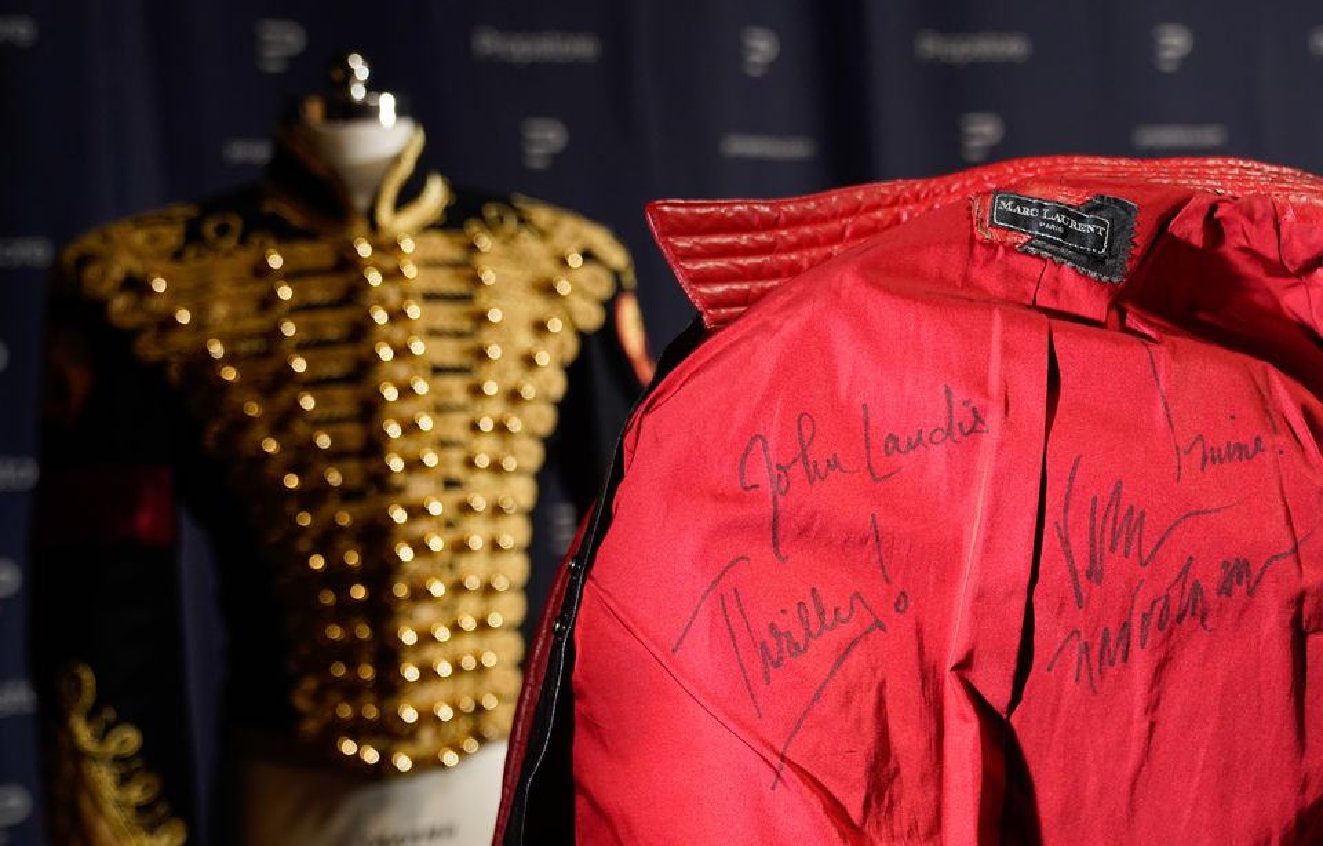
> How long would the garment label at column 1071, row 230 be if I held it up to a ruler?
8.5 centimeters
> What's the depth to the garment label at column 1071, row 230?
119.0 centimeters
